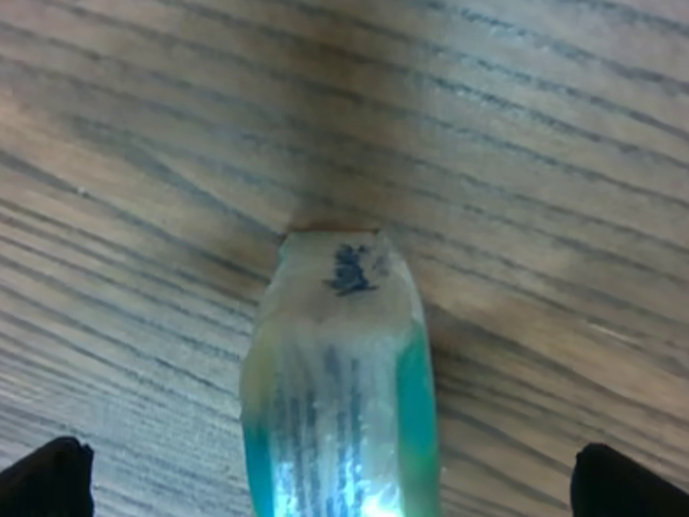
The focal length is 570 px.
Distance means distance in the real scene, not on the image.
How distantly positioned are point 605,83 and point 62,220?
120mm

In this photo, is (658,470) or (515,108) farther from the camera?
(658,470)

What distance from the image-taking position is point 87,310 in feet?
0.433

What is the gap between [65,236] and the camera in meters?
0.127

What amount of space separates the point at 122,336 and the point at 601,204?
11.2cm

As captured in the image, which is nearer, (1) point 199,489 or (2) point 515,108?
(2) point 515,108

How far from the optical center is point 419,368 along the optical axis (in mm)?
80

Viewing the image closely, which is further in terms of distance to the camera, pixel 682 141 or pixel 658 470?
pixel 658 470

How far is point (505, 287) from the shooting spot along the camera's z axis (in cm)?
12.8

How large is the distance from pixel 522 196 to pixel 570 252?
17 mm

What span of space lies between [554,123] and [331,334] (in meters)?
0.071

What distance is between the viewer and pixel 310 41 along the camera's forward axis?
0.115 meters

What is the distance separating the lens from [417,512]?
0.085m

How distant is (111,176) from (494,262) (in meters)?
0.086

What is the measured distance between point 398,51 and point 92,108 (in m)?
0.065

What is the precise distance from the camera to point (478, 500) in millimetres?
143

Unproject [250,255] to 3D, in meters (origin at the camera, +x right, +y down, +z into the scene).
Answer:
(-0.021, -0.001, 0.127)

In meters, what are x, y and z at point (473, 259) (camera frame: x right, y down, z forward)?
(0.029, 0.000, 0.126)

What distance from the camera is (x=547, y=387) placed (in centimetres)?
13.5

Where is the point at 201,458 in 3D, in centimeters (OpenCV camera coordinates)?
(-3.6, 5.0, 14.2)

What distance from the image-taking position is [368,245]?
111 millimetres
